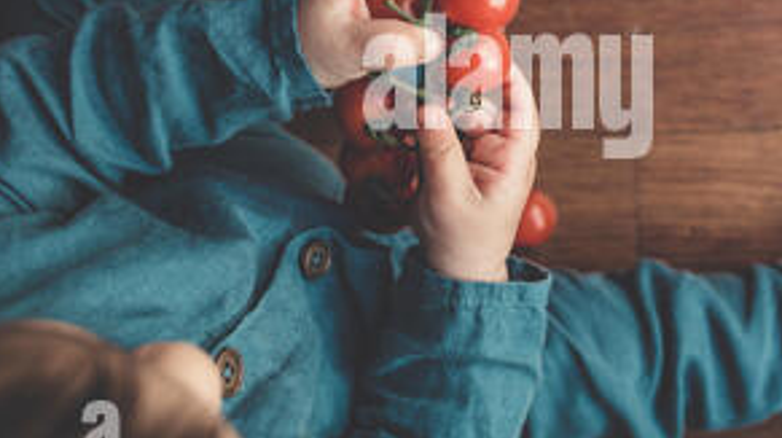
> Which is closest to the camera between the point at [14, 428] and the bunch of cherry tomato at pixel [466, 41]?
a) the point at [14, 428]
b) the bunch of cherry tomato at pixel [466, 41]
a
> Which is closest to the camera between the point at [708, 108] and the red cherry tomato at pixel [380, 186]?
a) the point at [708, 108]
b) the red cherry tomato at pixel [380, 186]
b
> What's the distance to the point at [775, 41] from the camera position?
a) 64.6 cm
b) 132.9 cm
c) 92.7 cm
a
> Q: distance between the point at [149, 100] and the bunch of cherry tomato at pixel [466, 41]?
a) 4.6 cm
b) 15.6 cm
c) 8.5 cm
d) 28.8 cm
b
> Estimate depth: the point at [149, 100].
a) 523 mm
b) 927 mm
a
